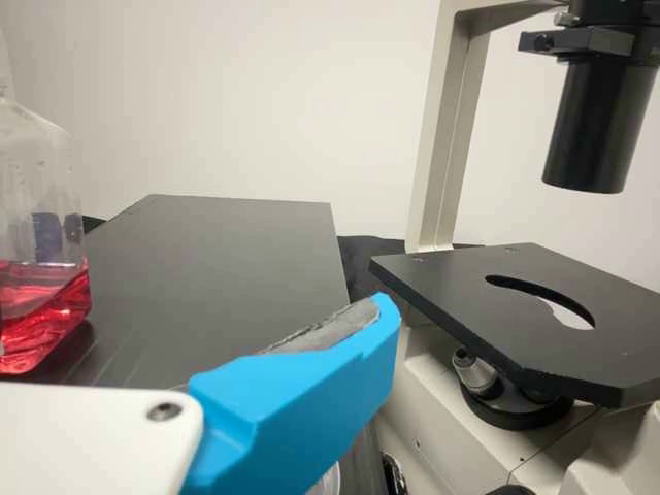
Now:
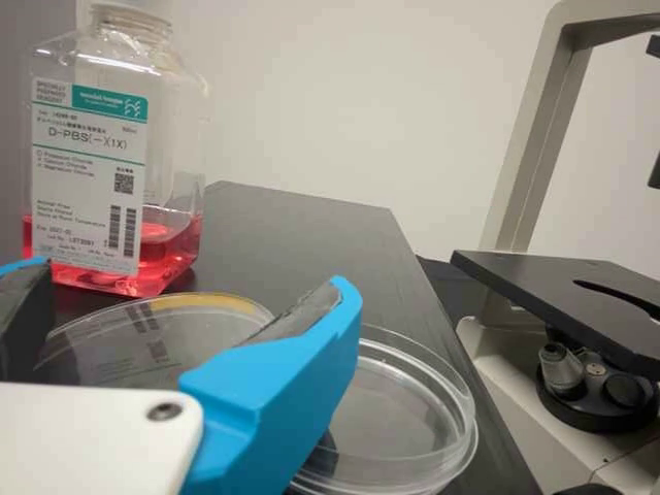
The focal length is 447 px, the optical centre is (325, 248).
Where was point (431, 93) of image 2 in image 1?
[363, 80]
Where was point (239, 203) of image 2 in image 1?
[166, 219]
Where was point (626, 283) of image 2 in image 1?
[542, 270]
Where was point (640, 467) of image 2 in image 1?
[554, 463]
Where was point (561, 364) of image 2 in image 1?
[473, 368]
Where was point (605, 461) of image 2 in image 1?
[521, 460]
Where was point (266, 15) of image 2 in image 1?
[184, 12]
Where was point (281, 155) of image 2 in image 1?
[217, 155]
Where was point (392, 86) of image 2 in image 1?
[323, 76]
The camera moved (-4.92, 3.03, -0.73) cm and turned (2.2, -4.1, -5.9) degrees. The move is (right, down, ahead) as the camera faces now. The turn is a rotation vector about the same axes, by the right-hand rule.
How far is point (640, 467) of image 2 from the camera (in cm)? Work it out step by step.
In image 1: (554, 463)
Lens distortion: small
Corrected for the turn = (554, 463) rotated by (-2.2, 4.1, 5.9) degrees = (575, 519)
Disparity in x = 575 − 640 = -65 px
Pixels from centre = 575 − 325 = 250 px
Depth = (focal length × move right − pixels from centre × move ahead) ÷ disparity = (447 × (-4.92) − 250 × (-0.73)) ÷ (-65) = (-2199.24 − (-182.5)) ÷ (-65) = -2016.74 ÷ (-65) = 31.0 cm
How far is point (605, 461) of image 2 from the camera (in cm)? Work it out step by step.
In image 1: (521, 460)
Lens distortion: small
Corrected for the turn = (521, 460) rotated by (-2.2, 4.1, 5.9) degrees = (540, 511)
Disparity in x = 540 − 605 = -65 px
Pixels from centre = 540 − 325 = 215 px
Depth = (focal length × move right − pixels from centre × move ahead) ÷ disparity = (447 × (-4.92) − 215 × (-0.73)) ÷ (-65) = (-2199.24 − (-156.95)) ÷ (-65) = -2042.29 ÷ (-65) = 31.4 cm
